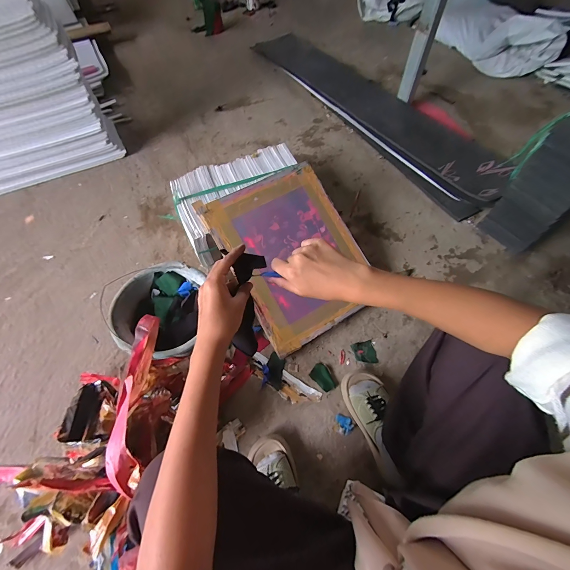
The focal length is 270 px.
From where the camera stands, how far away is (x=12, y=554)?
535 millimetres

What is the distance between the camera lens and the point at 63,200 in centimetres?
102.4

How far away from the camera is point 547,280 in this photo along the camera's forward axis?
82.1 cm

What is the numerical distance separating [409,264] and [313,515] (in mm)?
713

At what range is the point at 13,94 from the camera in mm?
879

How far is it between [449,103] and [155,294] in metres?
1.508

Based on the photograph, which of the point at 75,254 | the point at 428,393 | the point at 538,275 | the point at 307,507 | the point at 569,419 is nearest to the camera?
the point at 569,419

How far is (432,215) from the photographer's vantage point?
0.953 meters

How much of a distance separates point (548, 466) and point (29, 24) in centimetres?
137.6

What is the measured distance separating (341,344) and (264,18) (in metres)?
2.224

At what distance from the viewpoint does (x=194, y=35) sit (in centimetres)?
179.0

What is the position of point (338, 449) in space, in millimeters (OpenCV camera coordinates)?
(122, 372, 622)

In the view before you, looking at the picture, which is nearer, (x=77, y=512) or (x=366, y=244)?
(x=77, y=512)

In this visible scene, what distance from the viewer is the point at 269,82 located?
1388 mm

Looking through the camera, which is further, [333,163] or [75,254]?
[333,163]

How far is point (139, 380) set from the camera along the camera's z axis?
21.88 inches

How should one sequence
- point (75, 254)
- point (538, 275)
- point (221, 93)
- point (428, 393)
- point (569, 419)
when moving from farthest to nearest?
point (221, 93)
point (75, 254)
point (538, 275)
point (428, 393)
point (569, 419)

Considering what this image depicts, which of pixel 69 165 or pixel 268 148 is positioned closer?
pixel 268 148

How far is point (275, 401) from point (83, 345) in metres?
0.548

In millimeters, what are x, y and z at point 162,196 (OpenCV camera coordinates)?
(-464, -334, 1038)

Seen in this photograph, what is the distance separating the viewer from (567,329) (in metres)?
0.251

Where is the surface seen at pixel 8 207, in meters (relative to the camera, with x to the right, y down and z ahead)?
(-1.023, -0.288, 1.015)

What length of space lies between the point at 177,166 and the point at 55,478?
1.050 meters
